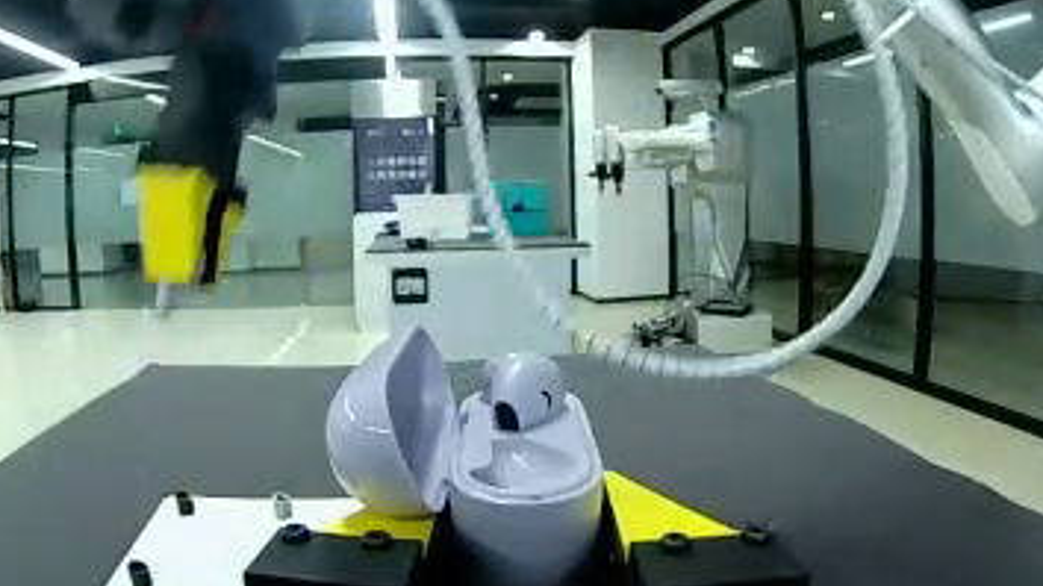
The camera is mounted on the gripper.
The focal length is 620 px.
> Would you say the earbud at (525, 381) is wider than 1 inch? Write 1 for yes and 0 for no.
0
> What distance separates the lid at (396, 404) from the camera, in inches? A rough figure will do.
The lid at (396, 404) sits about 4 inches away.
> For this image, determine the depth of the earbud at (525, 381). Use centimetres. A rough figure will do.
It's roughly 11 centimetres from the lens.
